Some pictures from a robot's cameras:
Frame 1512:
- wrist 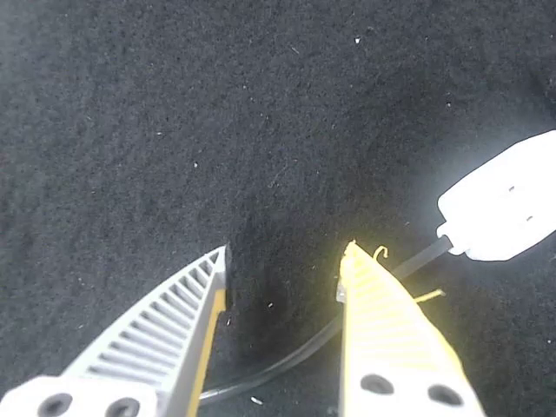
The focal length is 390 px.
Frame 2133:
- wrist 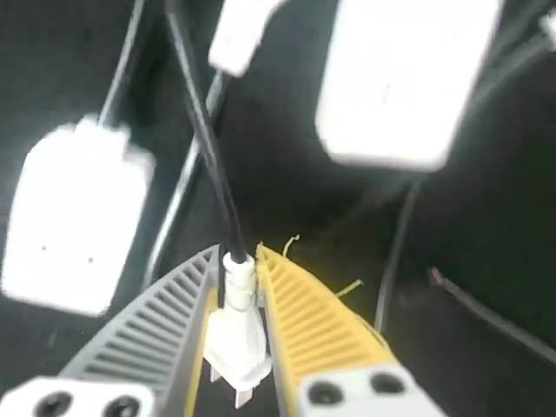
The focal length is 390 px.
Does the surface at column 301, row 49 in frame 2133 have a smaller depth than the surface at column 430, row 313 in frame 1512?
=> Yes.
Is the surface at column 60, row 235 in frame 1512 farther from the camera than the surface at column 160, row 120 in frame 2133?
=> Yes.
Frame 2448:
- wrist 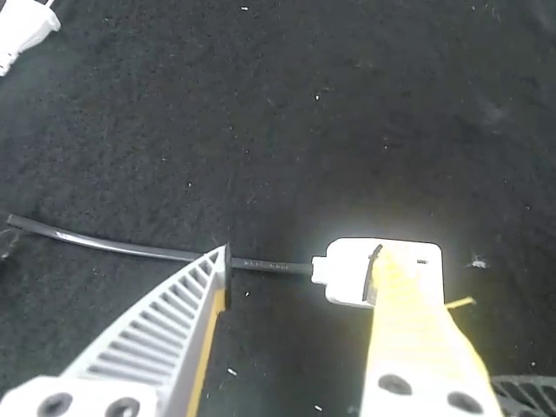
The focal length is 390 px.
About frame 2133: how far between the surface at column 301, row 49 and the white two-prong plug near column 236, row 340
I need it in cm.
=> 9.0 cm.
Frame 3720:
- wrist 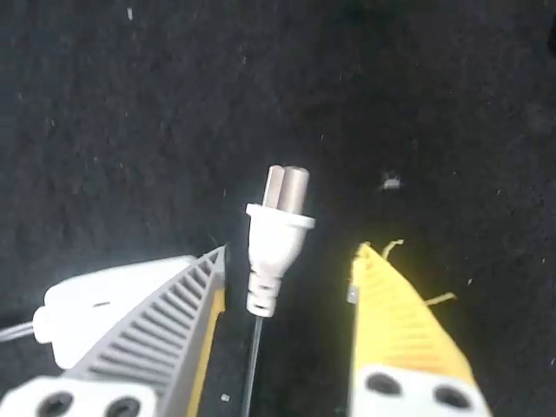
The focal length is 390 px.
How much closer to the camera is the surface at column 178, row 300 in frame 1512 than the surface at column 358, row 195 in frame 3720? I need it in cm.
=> 6.3 cm.
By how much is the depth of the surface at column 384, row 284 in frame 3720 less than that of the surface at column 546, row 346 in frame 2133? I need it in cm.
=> 4.0 cm.
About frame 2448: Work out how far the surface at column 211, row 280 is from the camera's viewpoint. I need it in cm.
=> 10.8 cm.
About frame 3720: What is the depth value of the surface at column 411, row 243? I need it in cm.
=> 16.3 cm.
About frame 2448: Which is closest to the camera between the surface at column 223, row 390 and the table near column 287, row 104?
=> The surface at column 223, row 390.
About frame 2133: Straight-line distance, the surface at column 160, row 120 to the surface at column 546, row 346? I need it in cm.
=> 15.9 cm.
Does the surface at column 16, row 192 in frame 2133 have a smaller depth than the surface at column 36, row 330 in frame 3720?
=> Yes.
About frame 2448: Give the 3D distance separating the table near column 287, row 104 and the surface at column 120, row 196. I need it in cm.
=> 9.6 cm.
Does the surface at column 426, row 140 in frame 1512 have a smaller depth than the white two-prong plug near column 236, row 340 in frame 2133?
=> No.
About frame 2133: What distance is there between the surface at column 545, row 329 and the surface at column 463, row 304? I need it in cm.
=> 3.7 cm.
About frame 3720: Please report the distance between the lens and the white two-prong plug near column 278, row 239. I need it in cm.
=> 13.0 cm.
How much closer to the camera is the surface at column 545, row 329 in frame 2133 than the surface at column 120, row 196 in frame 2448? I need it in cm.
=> 3.8 cm.
